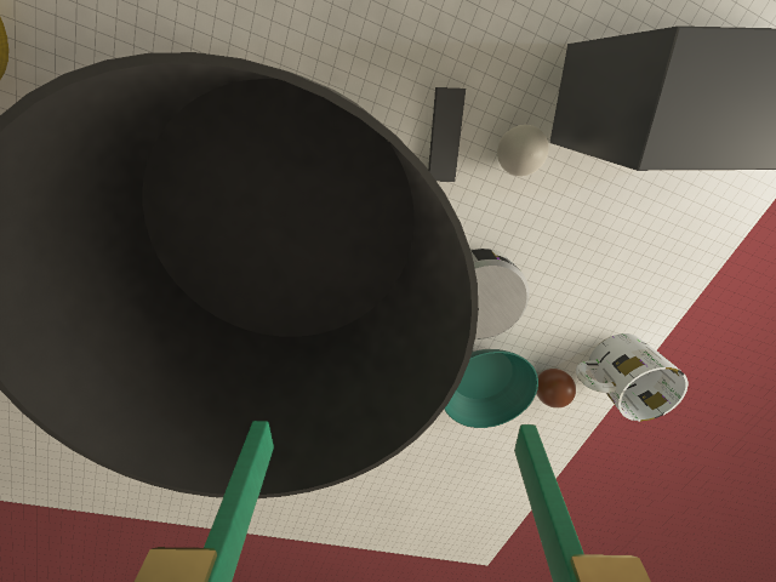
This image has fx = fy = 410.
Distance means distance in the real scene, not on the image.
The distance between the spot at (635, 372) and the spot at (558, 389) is 2.9 in.
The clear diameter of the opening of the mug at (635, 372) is 2.6 in.
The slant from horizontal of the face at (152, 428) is 89 degrees.
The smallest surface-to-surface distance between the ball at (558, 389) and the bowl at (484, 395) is 0.4 in.
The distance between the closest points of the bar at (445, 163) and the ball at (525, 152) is 1.2 in.
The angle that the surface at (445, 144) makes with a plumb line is 90 degrees.
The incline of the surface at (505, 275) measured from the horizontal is 1 degree.
